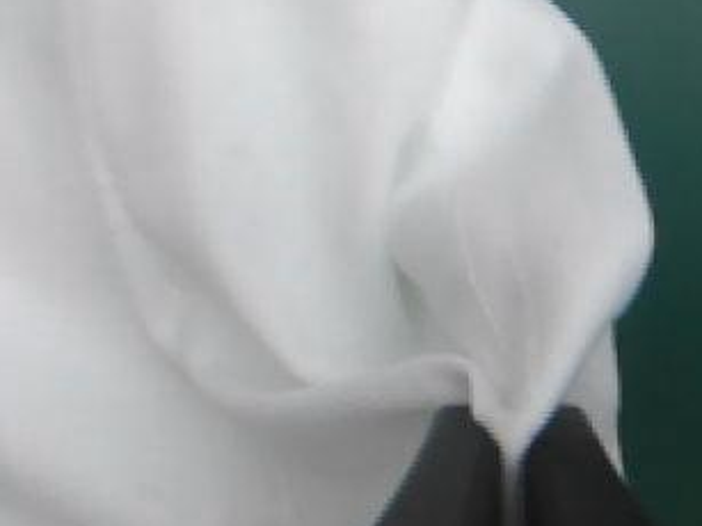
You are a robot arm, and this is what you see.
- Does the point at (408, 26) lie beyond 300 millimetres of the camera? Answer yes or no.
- no
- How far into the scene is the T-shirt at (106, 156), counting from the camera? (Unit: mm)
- 189 millimetres
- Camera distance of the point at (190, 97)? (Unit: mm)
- 174 millimetres
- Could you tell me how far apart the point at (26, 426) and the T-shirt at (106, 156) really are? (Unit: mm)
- 46 millimetres
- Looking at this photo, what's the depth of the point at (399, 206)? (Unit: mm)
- 162 millimetres
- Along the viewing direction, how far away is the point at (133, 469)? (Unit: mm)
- 191 millimetres
